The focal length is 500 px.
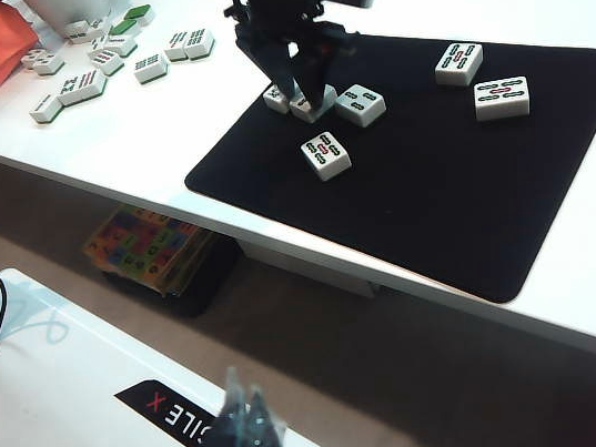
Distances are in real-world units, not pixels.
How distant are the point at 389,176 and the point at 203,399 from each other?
0.814 ft

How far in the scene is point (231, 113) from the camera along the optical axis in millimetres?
619

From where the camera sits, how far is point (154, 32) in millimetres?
850

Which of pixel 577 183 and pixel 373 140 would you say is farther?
pixel 373 140

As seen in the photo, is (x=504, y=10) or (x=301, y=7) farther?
(x=504, y=10)

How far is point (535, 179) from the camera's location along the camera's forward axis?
41.1 centimetres

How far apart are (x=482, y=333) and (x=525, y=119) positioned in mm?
783

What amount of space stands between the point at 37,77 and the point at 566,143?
861 mm

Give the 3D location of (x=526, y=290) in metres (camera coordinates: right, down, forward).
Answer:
(0.161, 0.047, 0.361)

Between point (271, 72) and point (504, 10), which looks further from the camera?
point (504, 10)

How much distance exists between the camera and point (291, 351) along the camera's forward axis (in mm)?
1253

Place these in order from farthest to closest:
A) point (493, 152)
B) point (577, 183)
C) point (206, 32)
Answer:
point (206, 32)
point (493, 152)
point (577, 183)

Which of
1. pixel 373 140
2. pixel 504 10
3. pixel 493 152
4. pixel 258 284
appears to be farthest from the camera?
pixel 258 284

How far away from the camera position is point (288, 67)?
1.658 ft

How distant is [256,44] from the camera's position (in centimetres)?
49.2

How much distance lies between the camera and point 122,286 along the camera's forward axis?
1.576 meters

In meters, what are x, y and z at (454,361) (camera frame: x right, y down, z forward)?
(0.339, 0.297, 1.112)

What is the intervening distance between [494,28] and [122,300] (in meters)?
1.315

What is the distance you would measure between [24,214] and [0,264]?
0.785 ft

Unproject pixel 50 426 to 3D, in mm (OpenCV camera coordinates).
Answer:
(-193, 158, 400)

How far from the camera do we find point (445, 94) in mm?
509

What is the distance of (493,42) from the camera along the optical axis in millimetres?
537

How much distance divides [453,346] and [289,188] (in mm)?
784
